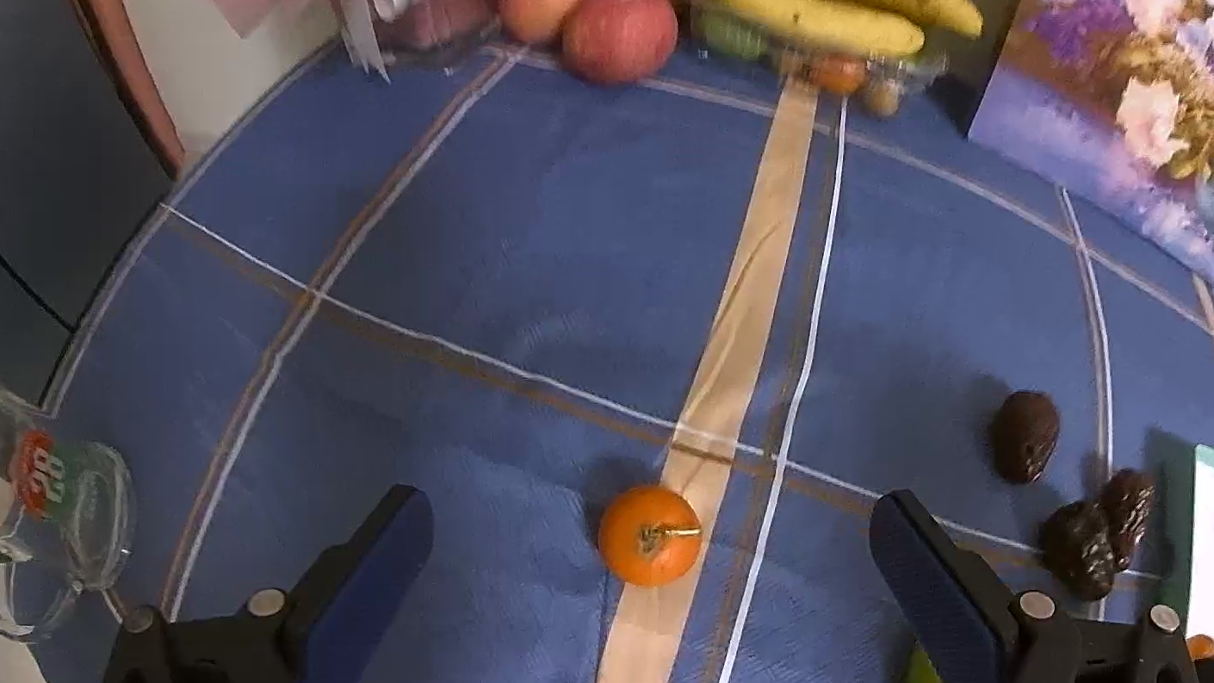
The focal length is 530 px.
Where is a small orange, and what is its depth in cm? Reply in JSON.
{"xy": [650, 527], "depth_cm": 16.4}
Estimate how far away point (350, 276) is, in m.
0.239
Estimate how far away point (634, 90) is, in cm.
32.2
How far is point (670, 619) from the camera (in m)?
0.173
